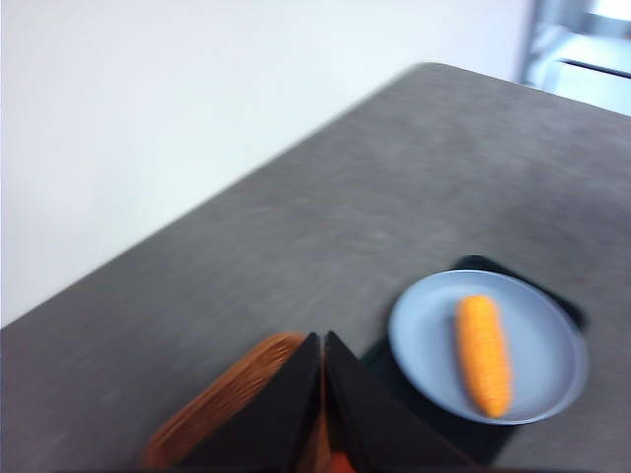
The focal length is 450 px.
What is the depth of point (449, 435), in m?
0.463
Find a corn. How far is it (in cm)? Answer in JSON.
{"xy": [485, 364], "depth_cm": 48.0}
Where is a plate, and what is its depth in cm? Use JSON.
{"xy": [546, 347], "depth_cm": 52.2}
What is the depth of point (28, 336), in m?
0.599
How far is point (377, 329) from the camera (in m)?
0.570
